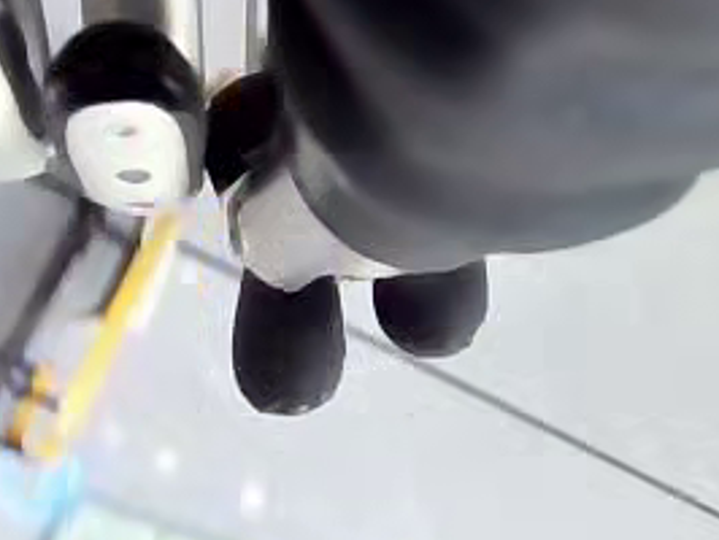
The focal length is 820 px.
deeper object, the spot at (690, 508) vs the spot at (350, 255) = The spot at (690, 508)
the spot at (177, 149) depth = 100 mm
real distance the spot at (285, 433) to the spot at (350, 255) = 528 mm
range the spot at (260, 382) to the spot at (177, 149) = 47 mm
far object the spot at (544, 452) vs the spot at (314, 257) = The spot at (544, 452)
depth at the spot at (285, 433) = 620 mm
